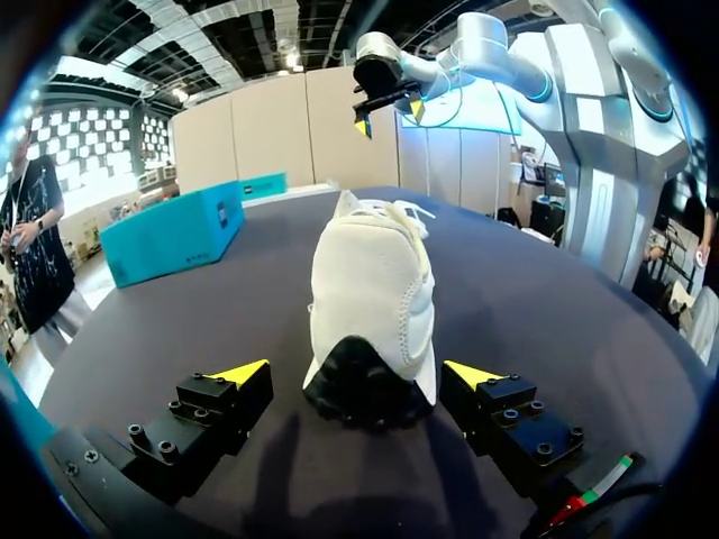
Question: Next: the spot at pixel 257,320 or the spot at pixel 171,230, which is closer to the camera?
Answer: spot at pixel 257,320

Question: Next: the spot at pixel 399,149 or the spot at pixel 439,80, which is closer to the camera?
Answer: spot at pixel 439,80

Question: Next: the spot at pixel 246,381 or the spot at pixel 270,274, which is closer to the camera?
Answer: spot at pixel 246,381

